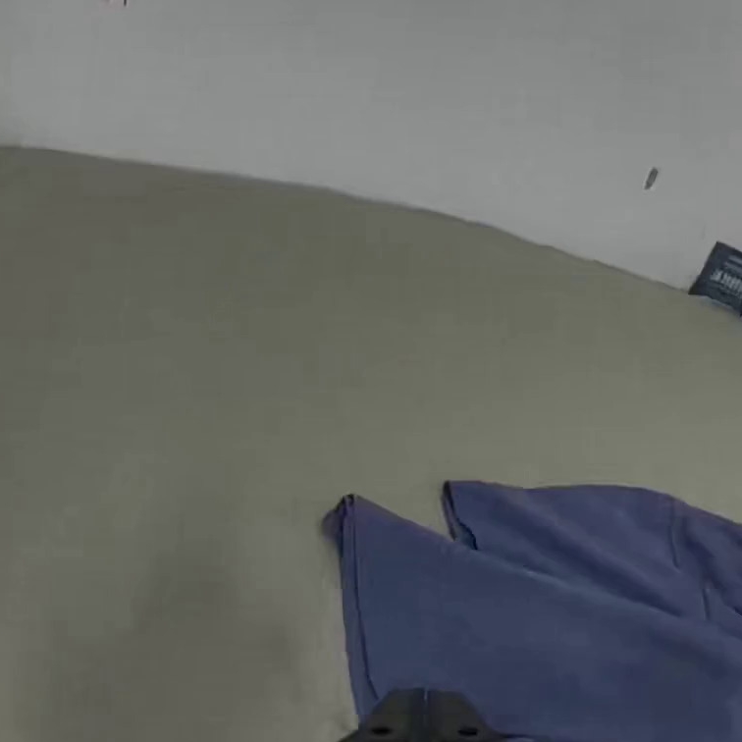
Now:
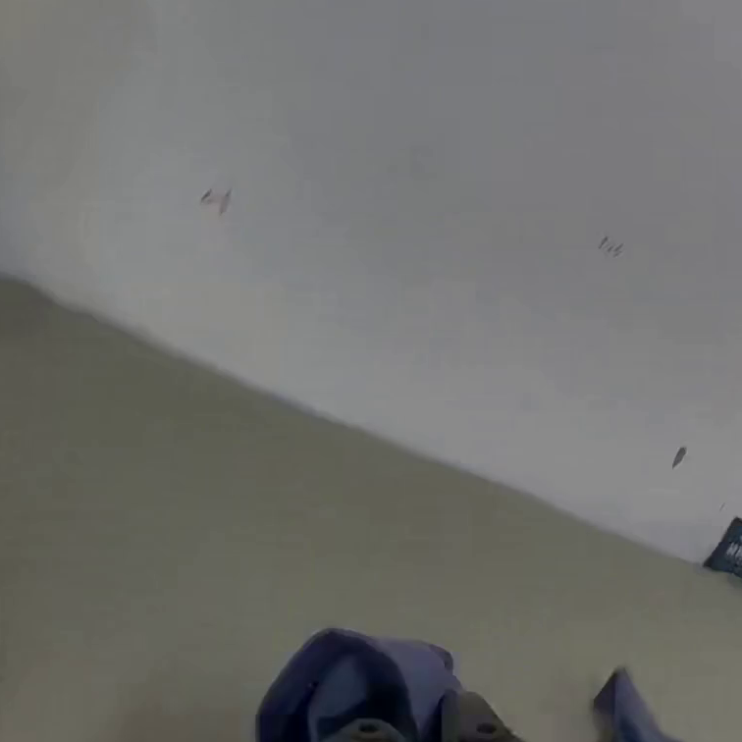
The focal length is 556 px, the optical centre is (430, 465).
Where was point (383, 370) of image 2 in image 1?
[326, 126]
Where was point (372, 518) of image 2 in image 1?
[347, 260]
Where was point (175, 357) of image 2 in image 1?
[98, 159]
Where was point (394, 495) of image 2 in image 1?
[364, 238]
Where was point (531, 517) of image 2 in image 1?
[513, 250]
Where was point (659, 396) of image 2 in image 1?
[627, 118]
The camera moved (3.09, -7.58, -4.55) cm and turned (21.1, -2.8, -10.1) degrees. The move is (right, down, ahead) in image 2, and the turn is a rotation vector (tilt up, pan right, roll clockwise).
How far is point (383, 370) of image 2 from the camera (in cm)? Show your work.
Same point in image 1: (326, 126)
Lens distortion: too large to triangulate
Depth by eye ≈ 97.9 cm
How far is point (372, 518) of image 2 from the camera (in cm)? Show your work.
Same point in image 1: (347, 260)
Lens distortion: too large to triangulate
Depth by eye ≈ 67.5 cm
